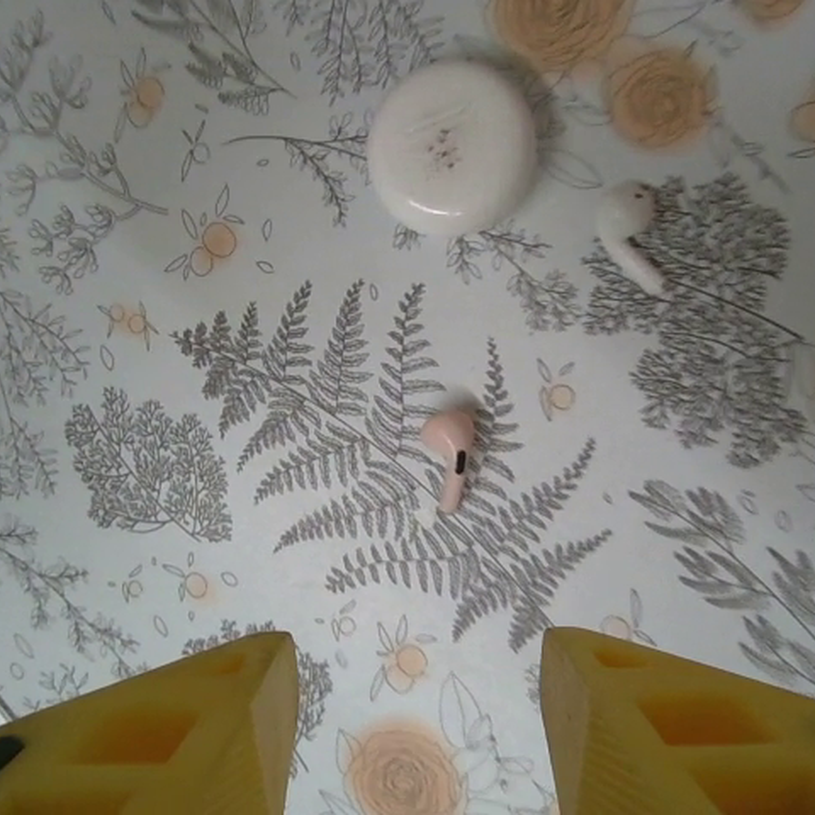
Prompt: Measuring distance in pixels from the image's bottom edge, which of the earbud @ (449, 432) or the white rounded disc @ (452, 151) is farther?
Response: The white rounded disc.

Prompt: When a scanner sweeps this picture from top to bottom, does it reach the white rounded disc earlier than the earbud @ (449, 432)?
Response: Yes.

